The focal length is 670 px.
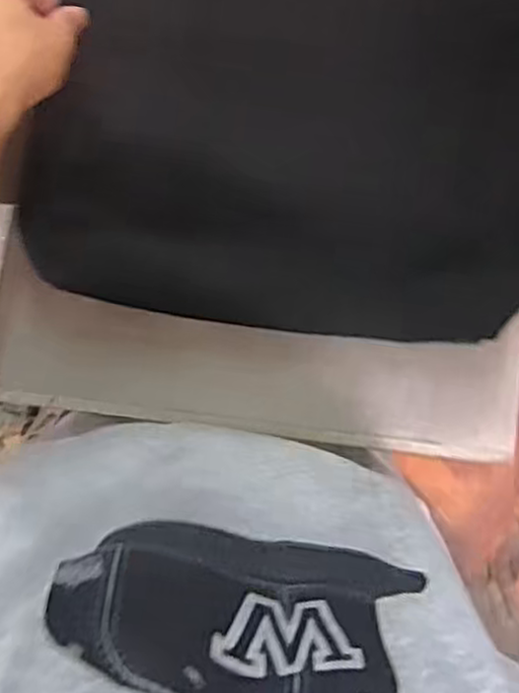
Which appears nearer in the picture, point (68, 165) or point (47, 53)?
point (47, 53)

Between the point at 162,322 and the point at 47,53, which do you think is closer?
the point at 47,53

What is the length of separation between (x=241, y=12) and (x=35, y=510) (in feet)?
1.150

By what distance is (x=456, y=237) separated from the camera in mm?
482

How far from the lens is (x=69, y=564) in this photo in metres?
0.303

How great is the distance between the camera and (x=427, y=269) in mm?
492

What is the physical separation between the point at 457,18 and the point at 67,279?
1.092ft

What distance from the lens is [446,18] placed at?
437 millimetres

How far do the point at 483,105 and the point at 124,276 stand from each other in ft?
0.942

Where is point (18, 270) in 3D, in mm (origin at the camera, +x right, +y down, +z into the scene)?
(-178, -60, 493)

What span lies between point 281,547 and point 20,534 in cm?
12.5

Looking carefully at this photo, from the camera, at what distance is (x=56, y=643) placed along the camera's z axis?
24.9 centimetres

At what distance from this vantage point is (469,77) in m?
0.448

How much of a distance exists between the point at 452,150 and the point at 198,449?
0.272 metres

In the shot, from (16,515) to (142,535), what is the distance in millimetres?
58

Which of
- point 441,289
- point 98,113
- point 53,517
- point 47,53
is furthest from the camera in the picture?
point 441,289

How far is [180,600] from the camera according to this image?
0.983ft

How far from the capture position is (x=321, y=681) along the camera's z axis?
0.884ft

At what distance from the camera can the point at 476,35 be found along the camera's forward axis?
1.449 feet

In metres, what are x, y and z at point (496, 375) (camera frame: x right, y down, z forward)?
(0.180, 0.015, 0.525)

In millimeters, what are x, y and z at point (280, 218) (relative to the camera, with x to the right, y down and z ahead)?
(17, -100, 498)

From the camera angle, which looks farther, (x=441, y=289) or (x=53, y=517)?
(x=441, y=289)

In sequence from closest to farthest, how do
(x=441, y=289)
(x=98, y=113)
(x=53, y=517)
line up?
(x=53, y=517)
(x=98, y=113)
(x=441, y=289)
